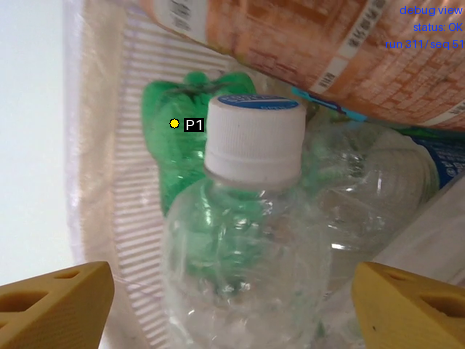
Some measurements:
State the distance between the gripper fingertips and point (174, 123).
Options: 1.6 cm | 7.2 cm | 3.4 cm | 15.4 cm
7.2 cm
